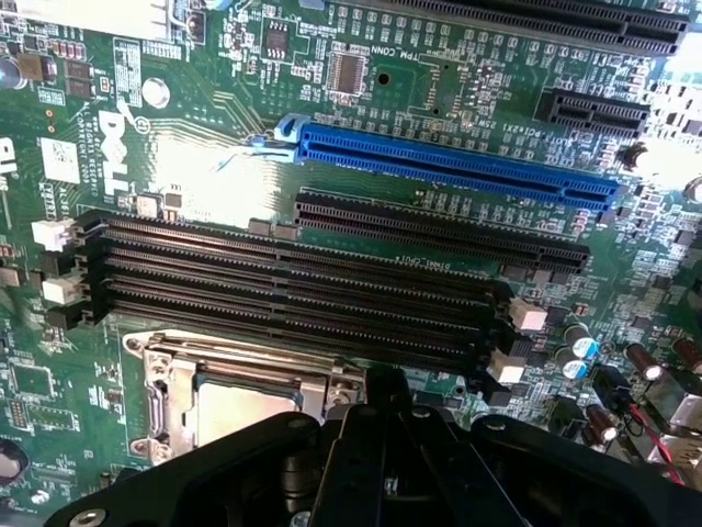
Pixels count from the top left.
How far from the camera would you say the silvery-grey cpu at (236, 412) is (m)? Digits only. -> 0.168
which one closer to camera, the point at (185, 408) or the point at (58, 240)? -> point at (58, 240)
Pick the nearer of the point at (587, 194) and the point at (289, 462). -> point at (289, 462)
what is distance between the point at (676, 92) and the silvery-grey cpu at (236, 412)
(in m) Digits only. -> 0.178
How long would a straight line from the point at (238, 78) to the point at (185, 408) be (m)? Digits only. -> 0.124
The point at (238, 78) is how far from the camera (m)? Digits only. -> 0.124
Could you work out the distance between the point at (58, 240) and the point at (499, 172) (m)? Digits only. -> 0.131
